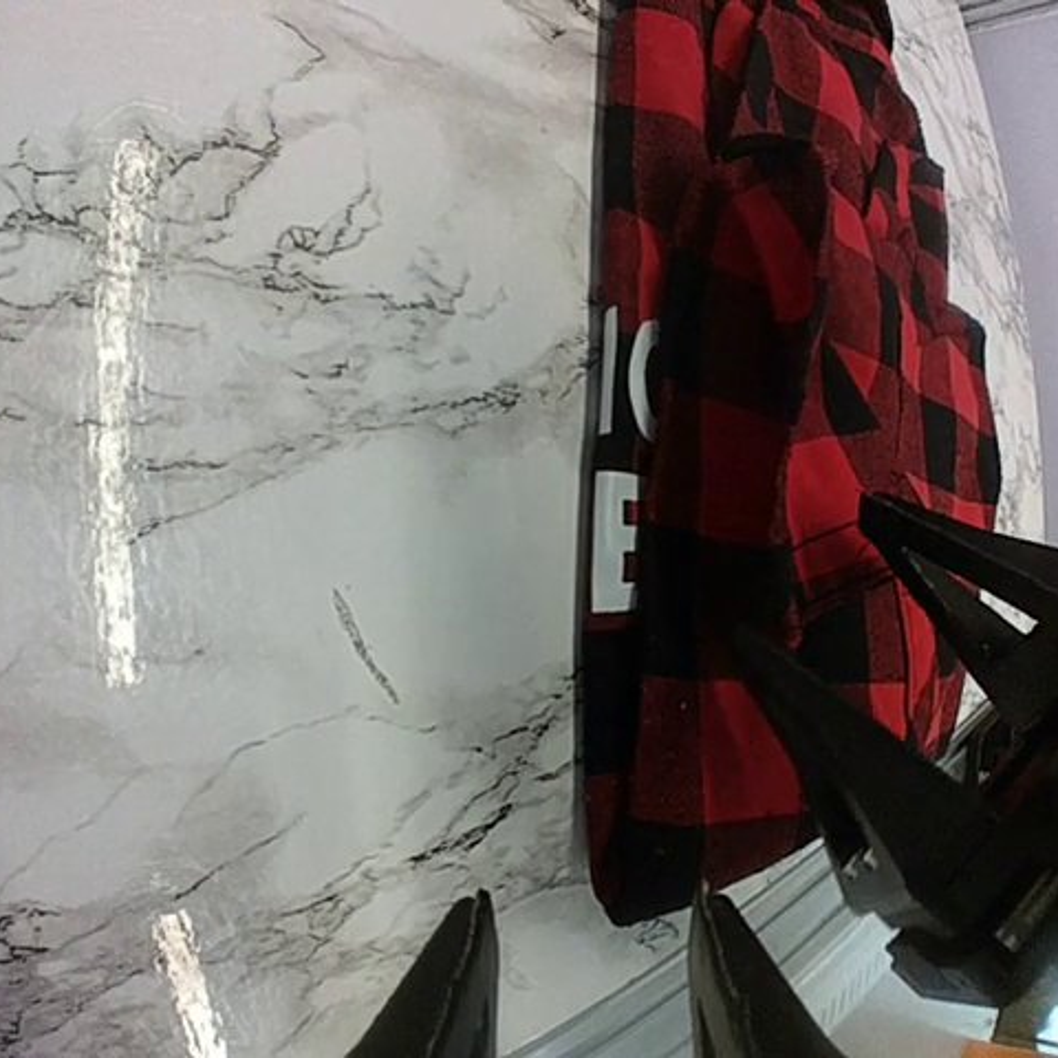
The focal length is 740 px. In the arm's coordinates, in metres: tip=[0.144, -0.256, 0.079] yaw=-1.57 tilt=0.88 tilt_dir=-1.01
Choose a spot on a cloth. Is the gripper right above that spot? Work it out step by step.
Cloth: at (796, 369)
Where the gripper would land: (346, 799)
Offset right in the picture ≈ 0.113 m
Offset up in the picture ≈ 0.098 m
Picture right, in the arm's axes = (cos(yaw), sin(yaw)) = (cos(-1.57), sin(-1.57)) = (0.001, -1.000)
Picture up, in the arm's axes = (-sin(yaw), cos(yaw)) = (1.000, 0.001)
Move = offset right · picture right + offset up · picture up = 0.113 · (0.001, -1.000) + 0.098 · (1.000, 0.001) = (0.098, -0.113) m
Goal = tip + move = (0.144, -0.256) + (0.098, -0.113) = (0.242, -0.369) m
Distance to move = √(0.098² + (-0.113)²) = 0.150 m
Lined up (within 0.02 m)? 0.150 ≥ 0.02, so no
